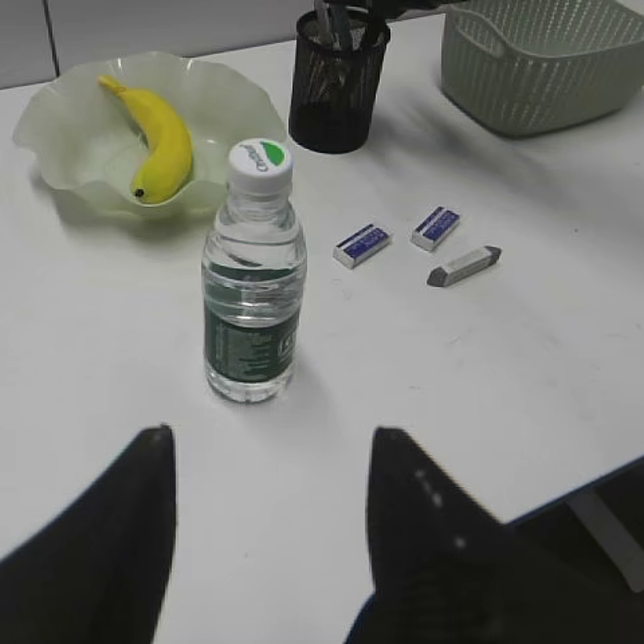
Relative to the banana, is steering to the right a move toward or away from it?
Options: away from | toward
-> away from
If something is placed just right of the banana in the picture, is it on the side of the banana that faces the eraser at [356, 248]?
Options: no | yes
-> yes
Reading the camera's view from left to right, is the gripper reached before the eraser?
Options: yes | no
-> yes
